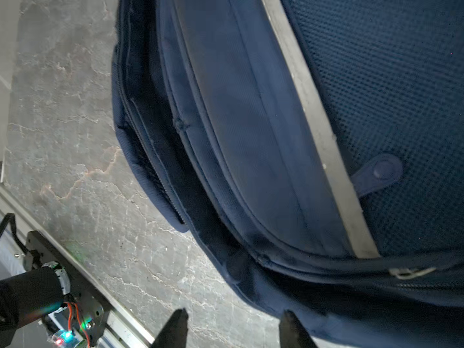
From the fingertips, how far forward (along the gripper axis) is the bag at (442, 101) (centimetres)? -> approx. 2.1 cm
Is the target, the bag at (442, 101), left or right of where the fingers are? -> right
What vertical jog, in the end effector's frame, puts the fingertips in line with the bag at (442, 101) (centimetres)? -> up: 8.0 cm
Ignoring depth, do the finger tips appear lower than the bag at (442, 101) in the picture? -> yes
